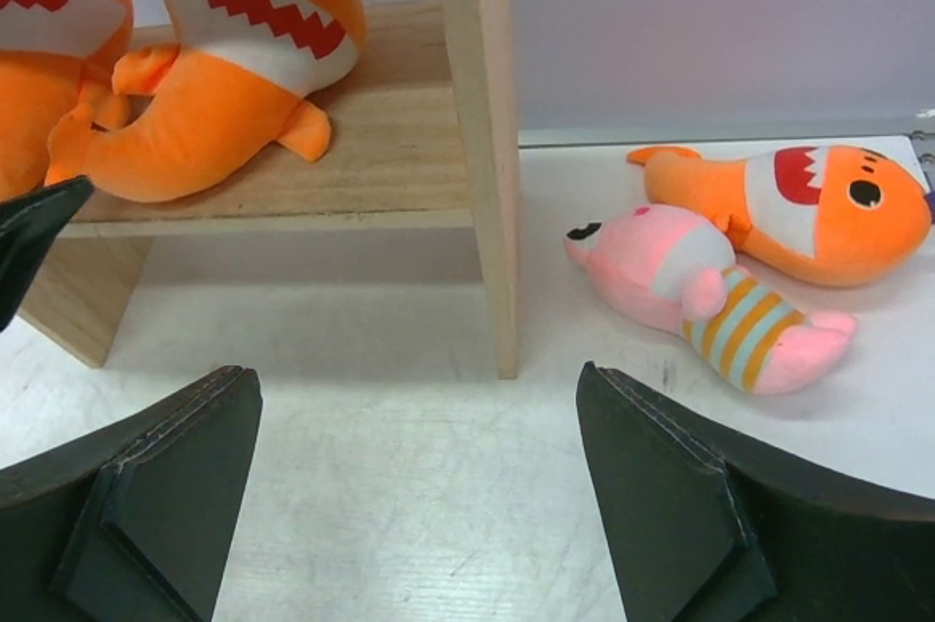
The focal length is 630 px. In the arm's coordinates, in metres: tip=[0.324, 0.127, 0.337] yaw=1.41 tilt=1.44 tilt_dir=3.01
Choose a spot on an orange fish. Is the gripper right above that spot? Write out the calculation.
Orange fish: pixel (829, 214)
Spot straight below the gripper: (511, 581)
Offset right in the picture: about 0.248 m
Offset up in the picture: about 0.222 m
Picture right, in the arm's axes = (cos(yaw), sin(yaw)) = (cos(1.41), sin(1.41)) = (0.160, 0.987)
Picture up, in the arm's axes = (-sin(yaw), cos(yaw)) = (-0.987, 0.160)
Move = offset right * picture right + offset up * picture up = 0.248 * (0.160, 0.987) + 0.222 * (-0.987, 0.160) = (-0.179, 0.280) m
Target = tip + move = (0.324, 0.127) + (-0.179, 0.280) = (0.145, 0.407) m
Length of the move = sqrt((-0.179)^2 + 0.280^2) = 0.332 m
Lined up (within 0.02 m)? 0.332 >= 0.02, so no
